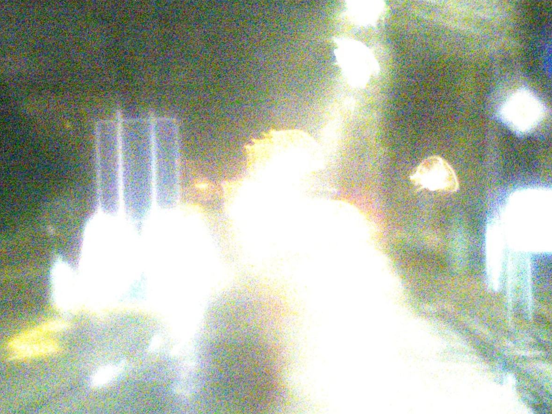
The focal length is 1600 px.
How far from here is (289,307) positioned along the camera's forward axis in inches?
977

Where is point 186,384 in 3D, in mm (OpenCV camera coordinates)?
(-1401, 2764, 24950)

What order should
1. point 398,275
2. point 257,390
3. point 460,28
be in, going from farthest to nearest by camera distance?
point 257,390 > point 460,28 > point 398,275

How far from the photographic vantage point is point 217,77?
990 inches

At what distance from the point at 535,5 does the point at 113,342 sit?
8570 millimetres

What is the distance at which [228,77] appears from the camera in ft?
82.8

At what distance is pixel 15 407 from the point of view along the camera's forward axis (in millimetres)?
12456

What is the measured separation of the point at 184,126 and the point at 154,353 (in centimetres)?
358

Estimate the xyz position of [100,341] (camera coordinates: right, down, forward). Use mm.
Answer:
(-2777, 2114, 25153)

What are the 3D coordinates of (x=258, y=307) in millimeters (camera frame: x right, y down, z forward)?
(-276, 1555, 24955)

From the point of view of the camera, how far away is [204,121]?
2510 centimetres

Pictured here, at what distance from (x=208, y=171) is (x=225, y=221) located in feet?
2.69

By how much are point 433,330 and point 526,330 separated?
1089mm

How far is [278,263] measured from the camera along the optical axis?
25.1 meters

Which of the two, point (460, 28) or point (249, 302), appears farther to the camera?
point (249, 302)

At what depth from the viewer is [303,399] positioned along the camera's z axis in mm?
13407

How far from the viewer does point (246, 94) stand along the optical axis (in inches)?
989

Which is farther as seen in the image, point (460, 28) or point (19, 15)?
point (19, 15)

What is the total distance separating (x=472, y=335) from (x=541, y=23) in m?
3.77

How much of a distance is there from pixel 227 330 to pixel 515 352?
723 centimetres

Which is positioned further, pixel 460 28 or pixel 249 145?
pixel 249 145

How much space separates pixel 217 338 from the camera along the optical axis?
82.1ft

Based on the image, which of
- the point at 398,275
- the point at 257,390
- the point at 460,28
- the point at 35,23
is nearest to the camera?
the point at 398,275
